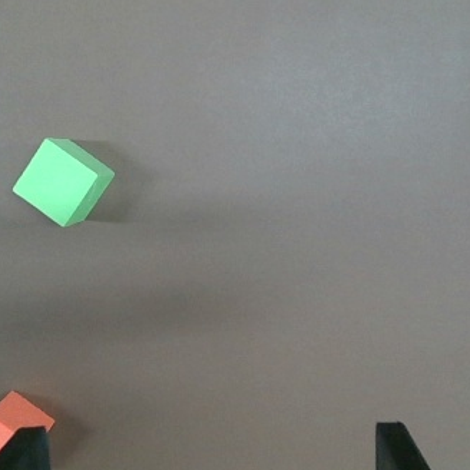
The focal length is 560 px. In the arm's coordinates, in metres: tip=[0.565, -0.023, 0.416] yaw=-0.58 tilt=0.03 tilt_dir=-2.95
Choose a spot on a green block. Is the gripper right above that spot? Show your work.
Green block: pixel (65, 178)
Going straight down, the gripper lands at: (246, 231)
Offset right in the picture ≈ -0.165 m
Offset up in the picture ≈ 0.060 m
Picture right, in the arm's axes = (cos(yaw), sin(yaw)) = (cos(-0.58), sin(-0.58)) = (0.836, -0.548)
Picture up, in the arm's axes = (-sin(yaw), cos(yaw)) = (0.548, 0.836)
Move = offset right · picture right + offset up · picture up = -0.165 · (0.836, -0.548) + 0.060 · (0.548, 0.836) = (-0.105, 0.141) m
Goal = tip + move = (0.565, -0.023) + (-0.105, 0.141) = (0.460, 0.118) m
Distance to move = √((-0.105)² + 0.141²) = 0.176 m
Lined up (within 0.02 m)? 0.176 ≥ 0.02, so no
